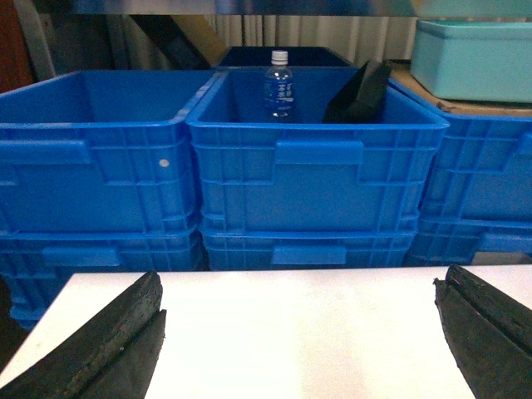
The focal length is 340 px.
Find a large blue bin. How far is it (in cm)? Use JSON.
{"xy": [305, 174], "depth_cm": 42.5}
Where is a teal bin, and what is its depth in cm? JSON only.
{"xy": [464, 60], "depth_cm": 48.9}
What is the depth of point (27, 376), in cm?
6.7
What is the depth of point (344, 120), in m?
0.64
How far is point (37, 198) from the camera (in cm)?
42.7
